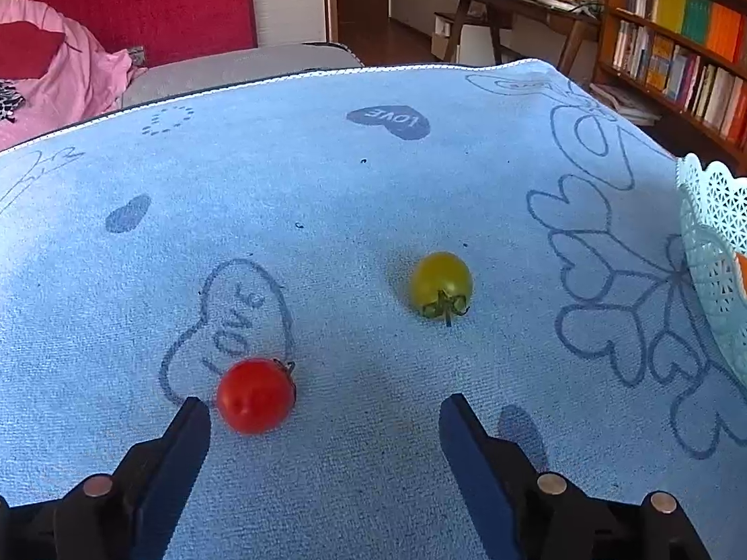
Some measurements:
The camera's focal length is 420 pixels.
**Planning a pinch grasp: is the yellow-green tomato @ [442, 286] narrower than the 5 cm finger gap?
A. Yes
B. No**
A. Yes

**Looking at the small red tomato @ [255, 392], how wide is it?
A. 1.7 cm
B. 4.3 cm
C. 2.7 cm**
C. 2.7 cm

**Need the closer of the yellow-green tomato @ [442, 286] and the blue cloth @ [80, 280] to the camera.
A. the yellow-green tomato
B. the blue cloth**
A. the yellow-green tomato

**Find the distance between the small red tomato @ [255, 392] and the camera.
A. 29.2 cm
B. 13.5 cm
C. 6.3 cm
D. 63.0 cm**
B. 13.5 cm

